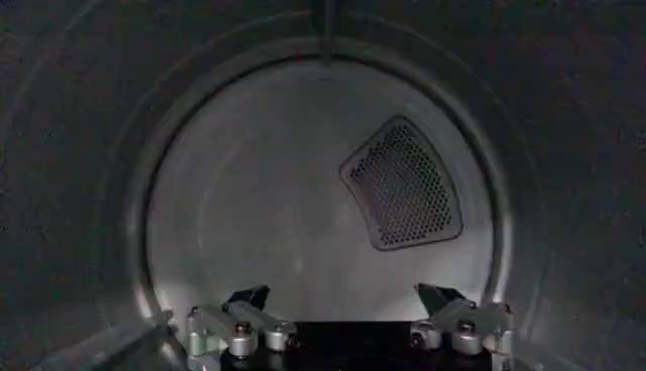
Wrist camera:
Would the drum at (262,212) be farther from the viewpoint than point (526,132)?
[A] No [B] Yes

[B]

